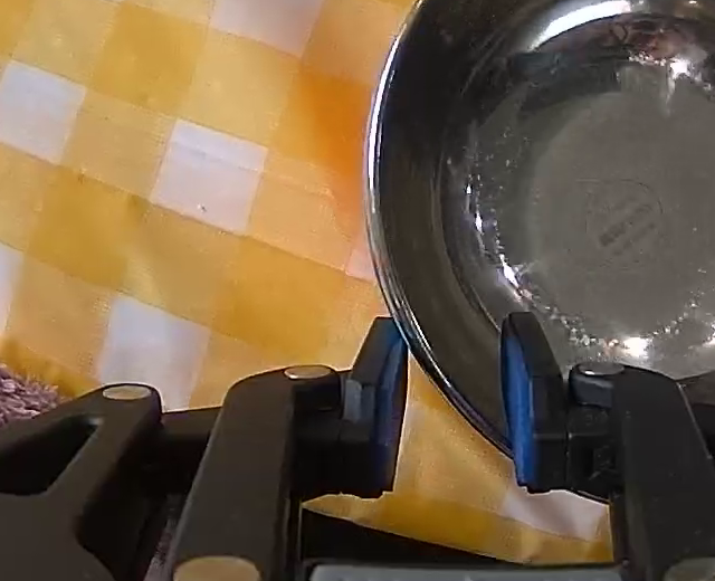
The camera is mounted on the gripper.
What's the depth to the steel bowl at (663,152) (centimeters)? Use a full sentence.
From where the picture was taken, the steel bowl at (663,152) is about 17.0 centimetres away.
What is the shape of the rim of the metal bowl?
The rim of the bowl is round.
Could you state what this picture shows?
The picture shows a black gripper with blue finger pads at the rim of a shiny metal bowl on a yellow and white checked cloth.
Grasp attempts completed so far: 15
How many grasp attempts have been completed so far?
A total of 15 grasp attempts have been completed.
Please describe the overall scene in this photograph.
A shiny metal bowl rests on a yellow and white checked cloth, and part of it extends beyond the right side of the view. A black gripper with blue pads on its two fingers reaches in from the bottom, with the fingers positioned around the rim of the bowl. A small patch of fuzzy, pinkish material is visible at the left edge.
